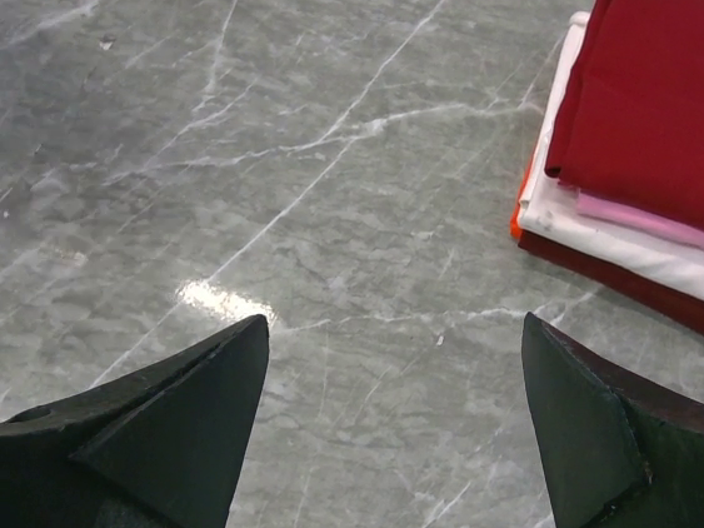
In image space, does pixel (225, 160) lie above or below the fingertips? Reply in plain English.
In the photo, pixel (225, 160) is above the fingertips.
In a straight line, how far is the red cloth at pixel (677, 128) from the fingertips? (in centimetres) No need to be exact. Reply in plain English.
Approximately 26 cm.
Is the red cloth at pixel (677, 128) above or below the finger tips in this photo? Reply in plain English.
The red cloth at pixel (677, 128) appears above the finger tips in the photo.
